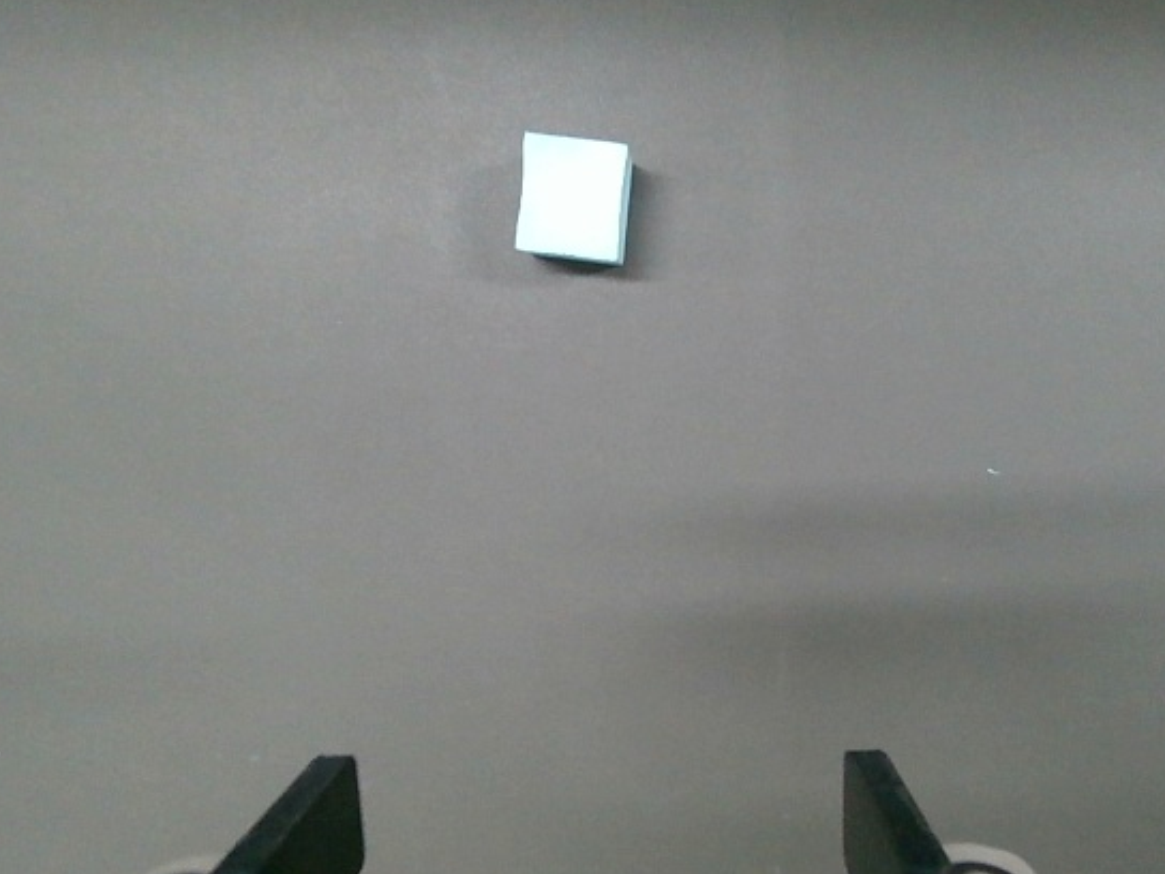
### Before I do anything, I need to know how wide the pale blue block is. Don't use digits.
Six centimetres

### How far into the scene is the pale blue block, counting from the camera? Don't use digits.
Forty-six centimetres

